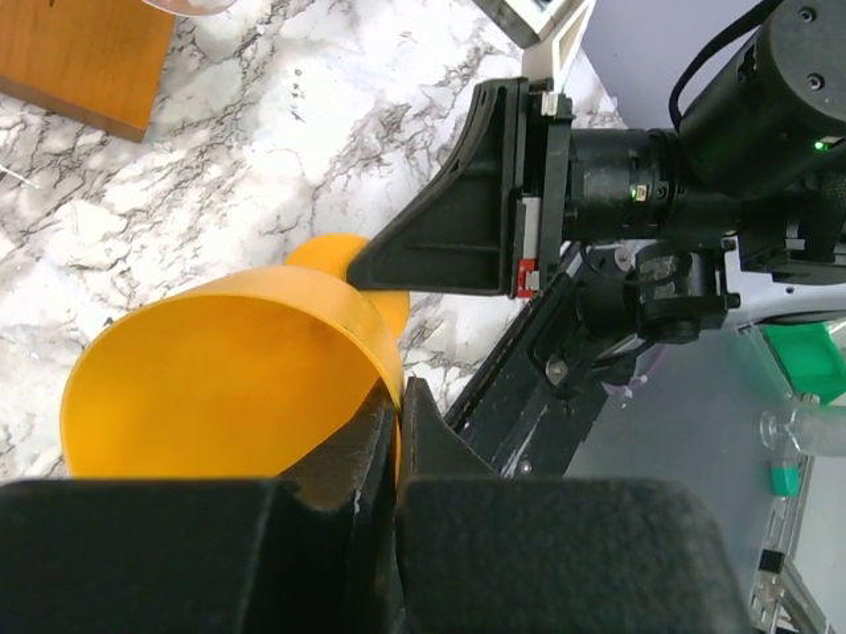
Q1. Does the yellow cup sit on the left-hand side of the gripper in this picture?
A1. Yes

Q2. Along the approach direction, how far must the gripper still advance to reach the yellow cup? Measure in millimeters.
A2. 12 millimetres

